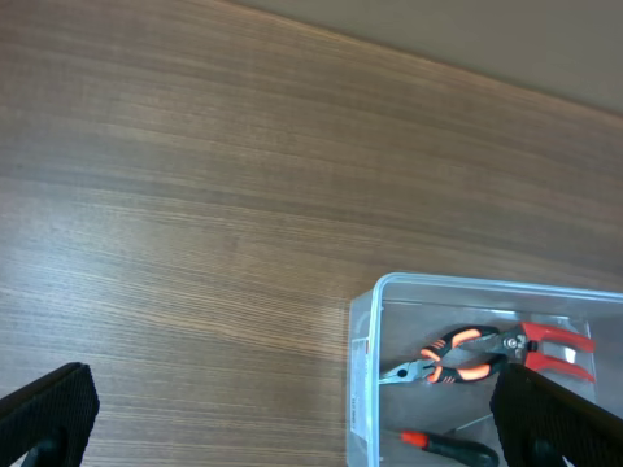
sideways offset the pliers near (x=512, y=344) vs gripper 0.221 metres to the right
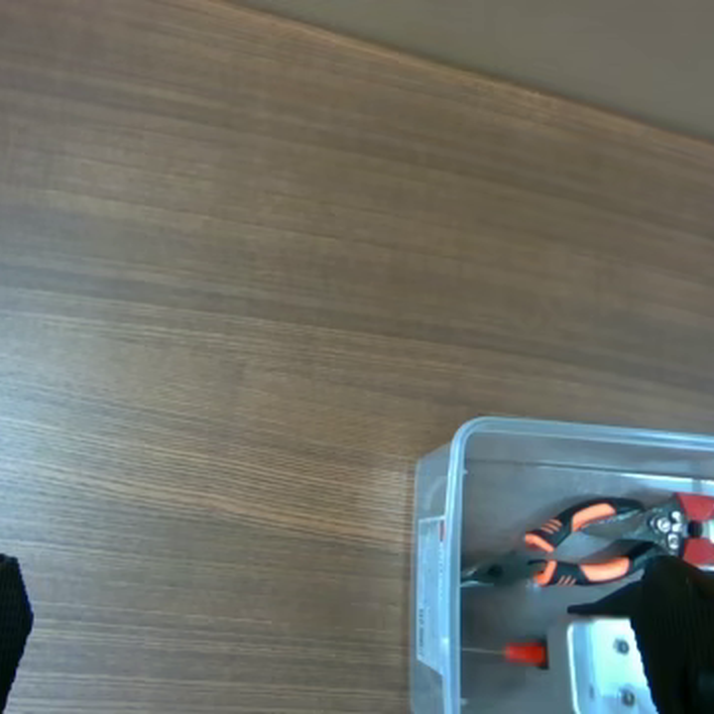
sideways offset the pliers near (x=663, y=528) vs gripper 0.220 metres to the right
